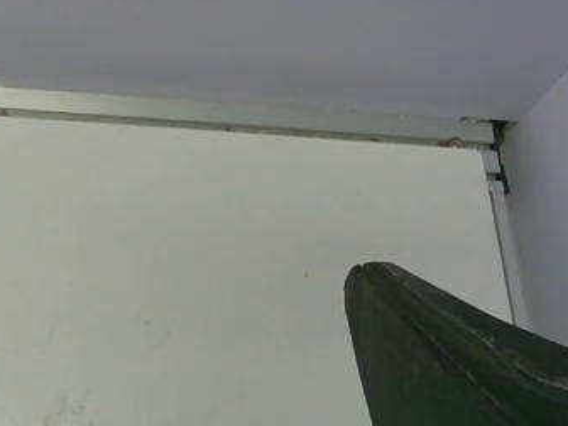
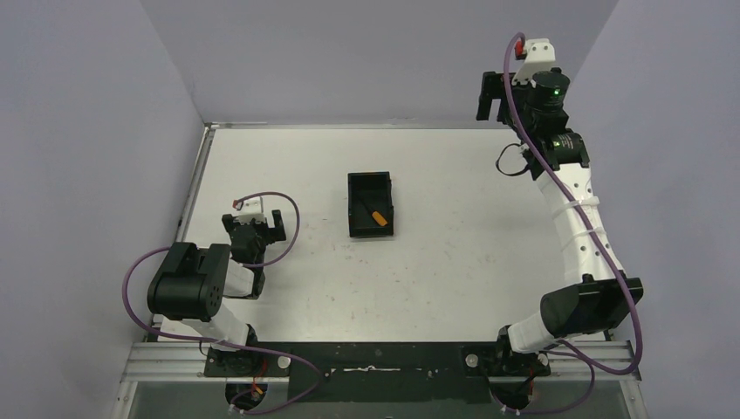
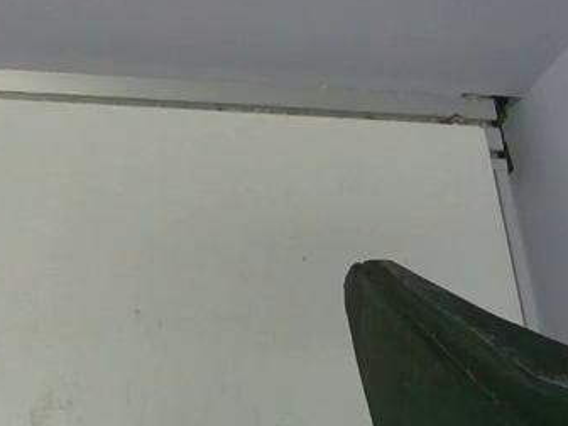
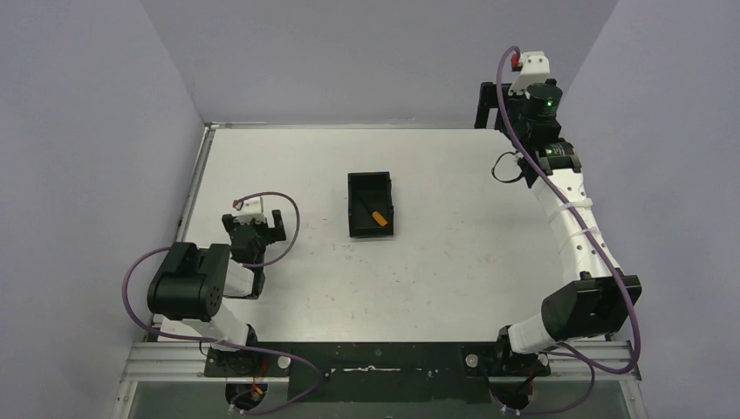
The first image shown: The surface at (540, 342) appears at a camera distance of 10 cm.
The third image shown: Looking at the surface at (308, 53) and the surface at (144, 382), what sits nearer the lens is the surface at (144, 382).
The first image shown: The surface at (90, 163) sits 57 cm from the camera.
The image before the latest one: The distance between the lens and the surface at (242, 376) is 50 cm.
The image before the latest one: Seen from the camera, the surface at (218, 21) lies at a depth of 54 cm.
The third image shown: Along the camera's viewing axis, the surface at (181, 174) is 55 cm out.
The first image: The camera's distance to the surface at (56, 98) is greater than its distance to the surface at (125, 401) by 9 cm.
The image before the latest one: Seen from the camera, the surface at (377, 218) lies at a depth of 57 cm.
